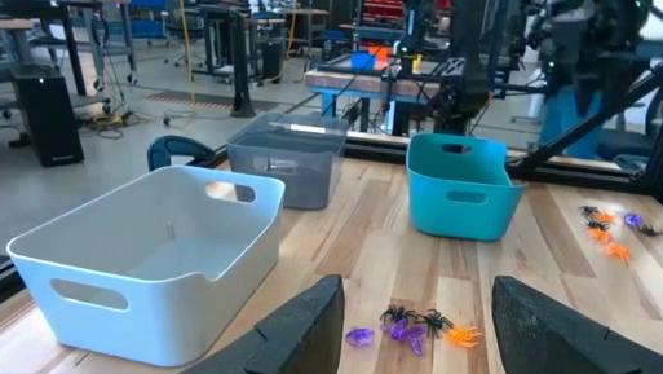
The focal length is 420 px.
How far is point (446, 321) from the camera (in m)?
0.375
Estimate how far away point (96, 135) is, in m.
3.516
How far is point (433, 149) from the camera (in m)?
0.656
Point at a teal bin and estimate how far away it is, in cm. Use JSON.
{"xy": [465, 196], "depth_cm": 48.7}
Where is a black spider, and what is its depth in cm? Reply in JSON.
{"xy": [434, 320], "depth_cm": 37.2}
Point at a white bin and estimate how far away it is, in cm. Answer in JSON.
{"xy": [144, 267], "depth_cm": 40.6}
